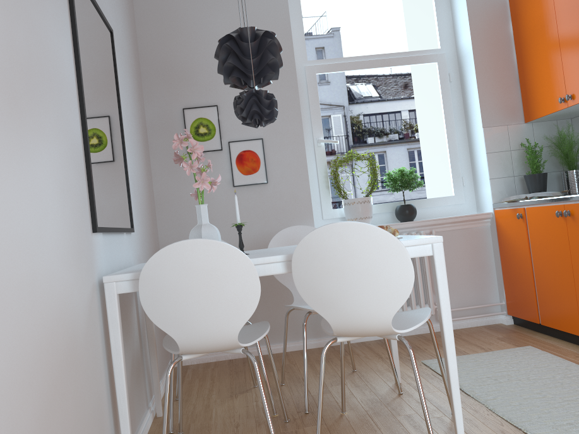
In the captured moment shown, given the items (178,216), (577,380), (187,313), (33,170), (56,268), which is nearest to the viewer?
(33,170)

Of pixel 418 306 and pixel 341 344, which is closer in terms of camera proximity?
pixel 341 344

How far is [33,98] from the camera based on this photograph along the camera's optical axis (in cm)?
153

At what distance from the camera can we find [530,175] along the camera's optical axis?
12.7ft

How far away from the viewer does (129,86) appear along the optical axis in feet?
10.8

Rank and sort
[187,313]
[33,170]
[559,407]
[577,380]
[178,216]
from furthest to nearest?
[178,216] > [577,380] > [559,407] > [187,313] > [33,170]

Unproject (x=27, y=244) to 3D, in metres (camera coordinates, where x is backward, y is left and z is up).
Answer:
(-1.37, 0.65, -0.07)

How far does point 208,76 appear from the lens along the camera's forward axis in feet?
12.9

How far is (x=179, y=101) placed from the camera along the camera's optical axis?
3.92 meters

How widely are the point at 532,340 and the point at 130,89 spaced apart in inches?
114

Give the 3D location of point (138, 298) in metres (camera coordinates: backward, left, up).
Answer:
(-2.84, 0.77, -0.42)

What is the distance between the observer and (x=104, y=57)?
2.57 meters

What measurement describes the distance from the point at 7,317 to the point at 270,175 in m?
2.84

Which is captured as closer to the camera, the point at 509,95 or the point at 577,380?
the point at 577,380

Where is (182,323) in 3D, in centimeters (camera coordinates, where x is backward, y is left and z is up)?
(-201, 38, -38)

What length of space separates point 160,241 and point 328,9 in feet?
7.08

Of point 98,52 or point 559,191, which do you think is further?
point 559,191

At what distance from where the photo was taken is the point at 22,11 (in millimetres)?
1519

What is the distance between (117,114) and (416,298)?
8.00 ft

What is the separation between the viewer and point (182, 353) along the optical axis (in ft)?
6.86

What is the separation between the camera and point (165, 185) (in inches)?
153

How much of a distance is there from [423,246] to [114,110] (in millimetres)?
1594

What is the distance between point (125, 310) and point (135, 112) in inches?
56.5
